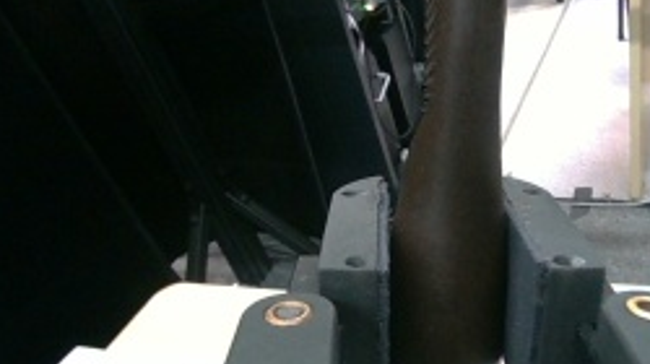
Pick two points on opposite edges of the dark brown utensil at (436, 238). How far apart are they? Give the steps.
Actual size ~ 1.9 cm
Edges: (393, 237), (505, 241)
Size in pixels = sqrt((505 - 393)**2 + (241 - 237)**2) = 112 px
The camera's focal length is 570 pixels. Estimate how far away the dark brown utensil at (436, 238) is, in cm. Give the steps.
Distance = focal length * actual size / size in pixels = 570 * 1.9 / 112 = 9.7 cm
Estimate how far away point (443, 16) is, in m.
0.089
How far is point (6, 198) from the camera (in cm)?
101.9
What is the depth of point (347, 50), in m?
1.279
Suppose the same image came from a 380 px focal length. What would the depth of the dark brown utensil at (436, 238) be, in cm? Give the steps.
Distance = focal length * actual size / size in pixels = 380 * 1.9 / 112 = 6.4 cm
